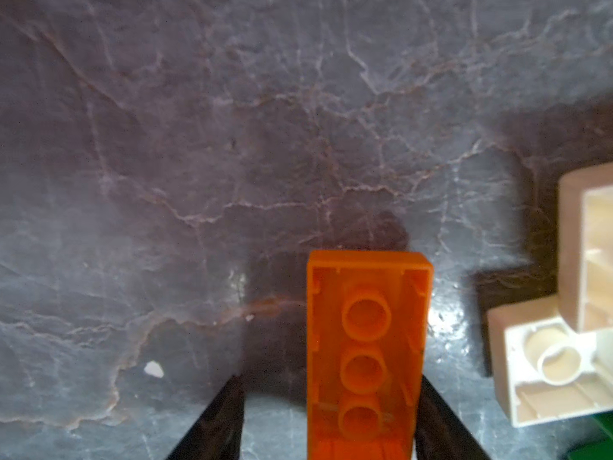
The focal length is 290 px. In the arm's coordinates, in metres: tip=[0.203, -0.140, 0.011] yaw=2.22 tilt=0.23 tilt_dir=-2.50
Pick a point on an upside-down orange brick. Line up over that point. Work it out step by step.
Upside-down orange brick: pixel (365, 359)
Spot straight below the gripper: (326, 390)
Offset right in the picture: about 0.011 m
Offset up in the picture: about 0.018 m
Picture right, in the arm's axes = (cos(yaw), sin(yaw)) = (cos(2.22), sin(2.22)) = (-0.605, 0.797)
Picture up, in the arm's axes = (-sin(yaw), cos(yaw)) = (-0.797, -0.605)
Move = offset right * picture right + offset up * picture up = 0.011 * (-0.605, 0.797) + 0.018 * (-0.797, -0.605) = (-0.021, -0.002) m
New position = tip + move = (0.203, -0.140) + (-0.021, -0.002) = (0.182, -0.142) m
Distance to move = sqrt((-0.021)^2 + (-0.002)^2) = 0.021 m
Already lined up (within 0.02 m)? 0.021 >= 0.02, so no
